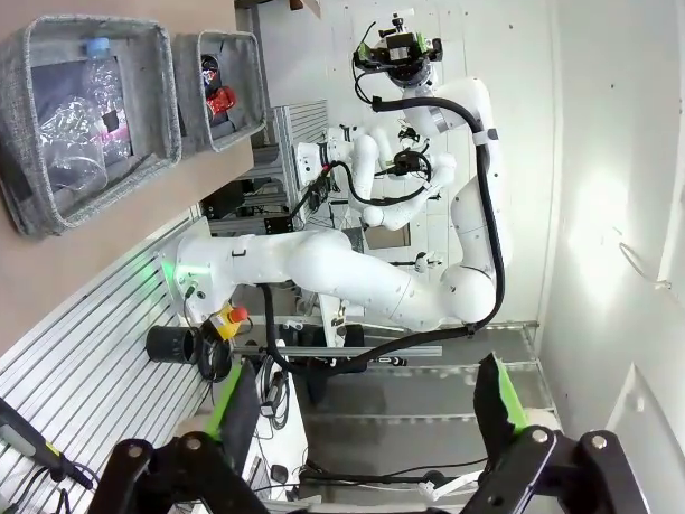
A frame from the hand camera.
The range from the camera to the spot at pixel (307, 146) is 1.93 m.
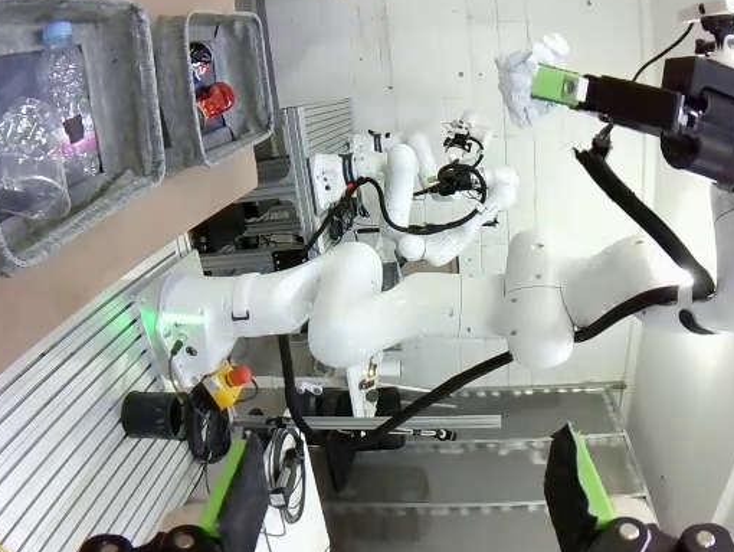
The range from the camera to the spot at pixel (52, 128) is 0.42 m.
